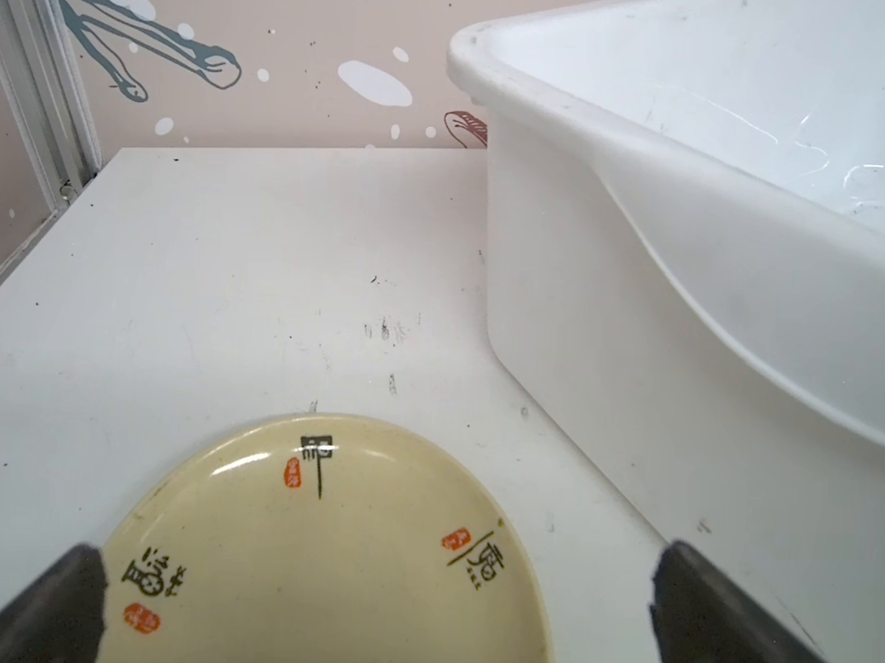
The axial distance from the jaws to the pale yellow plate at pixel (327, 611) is 0.057 m.
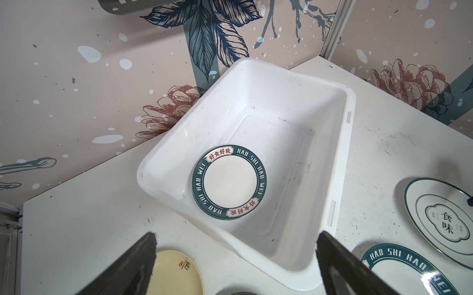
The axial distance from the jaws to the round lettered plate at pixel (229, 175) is 0.279 m.
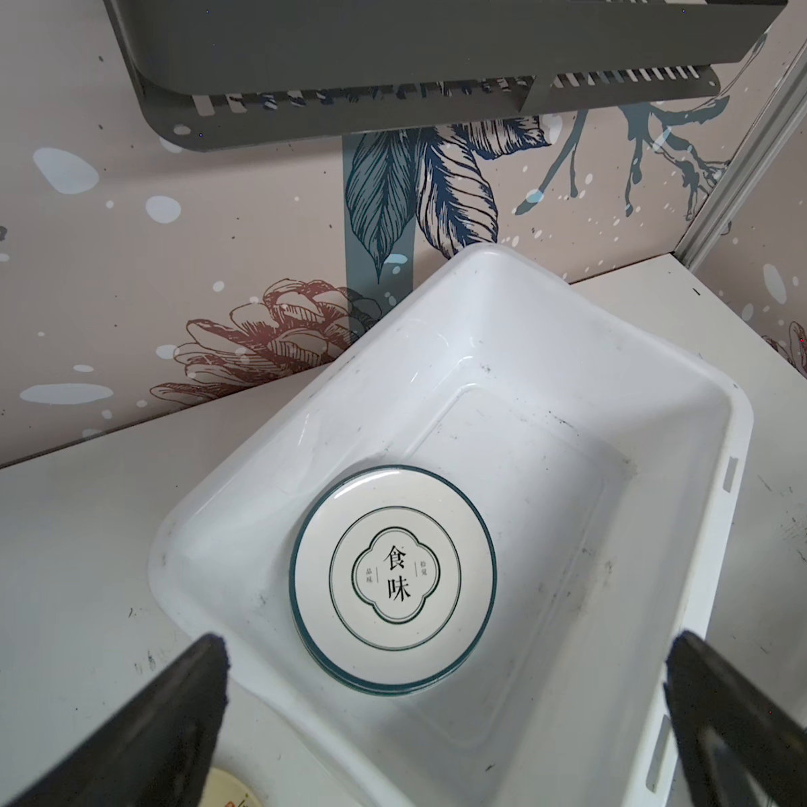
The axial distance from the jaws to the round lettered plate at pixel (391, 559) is 0.247 m.
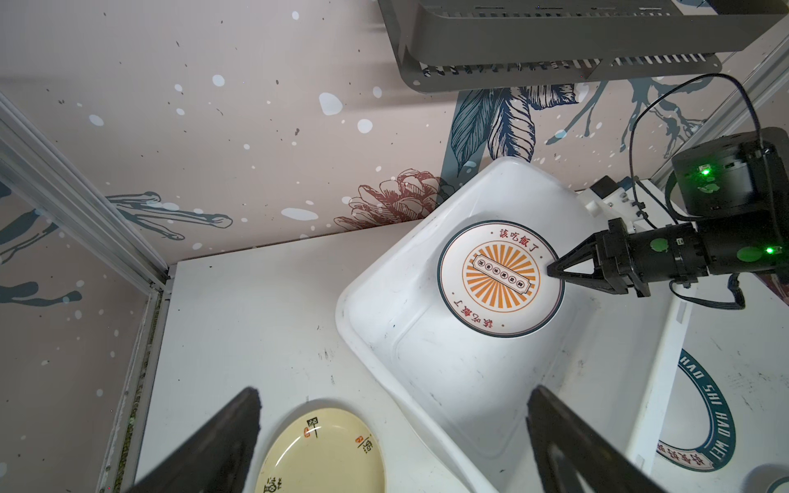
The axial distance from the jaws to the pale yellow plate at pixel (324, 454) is 0.140 m.
